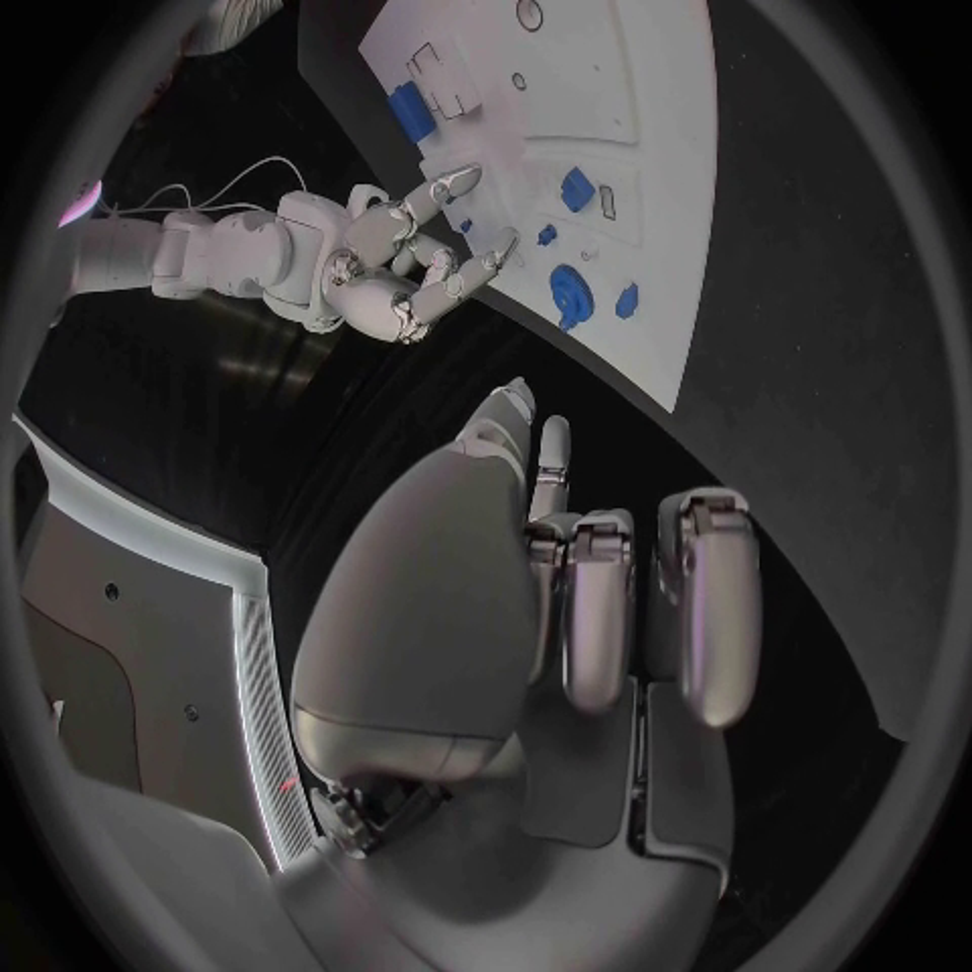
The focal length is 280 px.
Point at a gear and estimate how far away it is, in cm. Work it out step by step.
Position in the image: (565, 302)
Edge pixels: (564, 263), (579, 322)
Apparent span = √((579 − 564)² + (322 − 263)²) = 61 px
Actual span ≈ 5.9 cm
Depth = focal length × actual span ÷ apparent span = 280 × 5.9 ÷ 61 = 27.1 cm
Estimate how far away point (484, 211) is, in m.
0.270
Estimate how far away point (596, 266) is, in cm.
21.8
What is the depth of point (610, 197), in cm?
14.5
